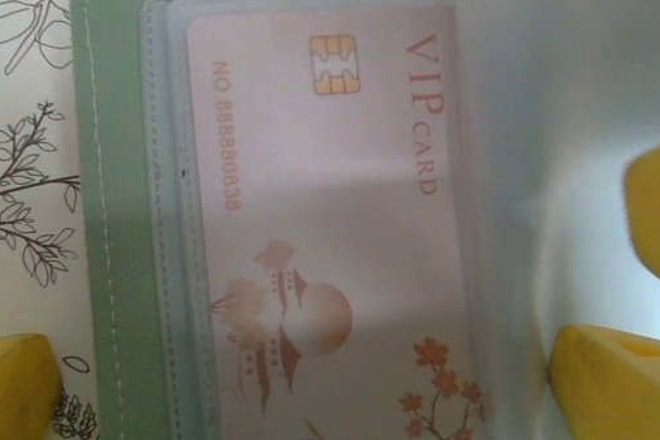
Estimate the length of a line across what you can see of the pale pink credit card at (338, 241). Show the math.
True size ≈ 4.6 cm
Opposite edges: (206, 253), (455, 232)
Apparent size = √((455 − 206)² + (253 − 232)²) = 250 px
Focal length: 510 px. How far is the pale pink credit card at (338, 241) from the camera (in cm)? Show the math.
Depth = focal length × true size / apparent size = 510 × 4.6 / 250 = 9.4 cm
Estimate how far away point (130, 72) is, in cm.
9.3
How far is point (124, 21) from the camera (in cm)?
9.5
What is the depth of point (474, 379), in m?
0.09
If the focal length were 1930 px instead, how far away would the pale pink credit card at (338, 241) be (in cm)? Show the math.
Depth = focal length × true size / apparent size = 1930 × 4.6 / 250 = 35.5 cm
